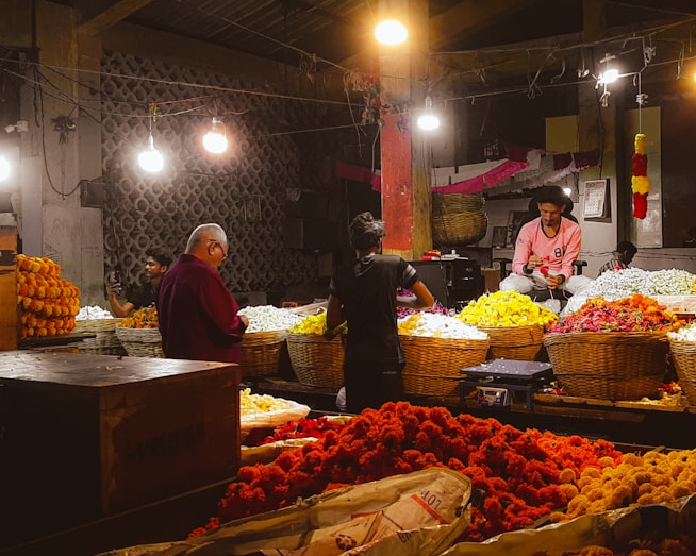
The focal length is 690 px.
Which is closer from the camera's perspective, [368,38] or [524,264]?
[524,264]

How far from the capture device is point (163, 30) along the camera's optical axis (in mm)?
11781

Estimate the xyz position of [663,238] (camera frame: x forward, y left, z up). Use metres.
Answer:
(11.48, -5.41, 0.67)

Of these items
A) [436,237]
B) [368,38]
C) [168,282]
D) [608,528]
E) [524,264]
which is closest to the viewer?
[608,528]

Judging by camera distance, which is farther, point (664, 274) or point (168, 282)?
point (664, 274)

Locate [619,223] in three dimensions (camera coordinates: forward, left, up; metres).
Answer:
(11.17, -4.51, 0.90)

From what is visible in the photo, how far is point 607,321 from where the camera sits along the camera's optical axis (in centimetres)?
448

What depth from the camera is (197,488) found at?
2.53m

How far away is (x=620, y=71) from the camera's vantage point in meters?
10.7

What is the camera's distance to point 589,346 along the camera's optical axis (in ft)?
14.5

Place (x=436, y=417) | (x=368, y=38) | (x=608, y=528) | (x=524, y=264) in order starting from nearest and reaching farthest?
(x=608, y=528), (x=436, y=417), (x=524, y=264), (x=368, y=38)

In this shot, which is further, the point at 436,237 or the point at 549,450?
the point at 436,237

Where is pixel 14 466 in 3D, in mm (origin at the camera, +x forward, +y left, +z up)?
(2543, 1162, -659)

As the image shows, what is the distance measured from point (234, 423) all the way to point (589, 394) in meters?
2.70

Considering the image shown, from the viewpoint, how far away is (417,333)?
5.22 meters

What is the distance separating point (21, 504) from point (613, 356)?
338cm

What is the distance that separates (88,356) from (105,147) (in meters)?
8.66

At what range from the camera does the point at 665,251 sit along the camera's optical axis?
11.1 m

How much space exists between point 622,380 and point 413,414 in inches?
78.6

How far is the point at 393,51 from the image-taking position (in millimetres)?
7816

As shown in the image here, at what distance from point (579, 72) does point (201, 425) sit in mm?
7480

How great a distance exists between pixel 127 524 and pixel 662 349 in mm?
3494

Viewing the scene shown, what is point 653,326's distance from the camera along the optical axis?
4463 mm
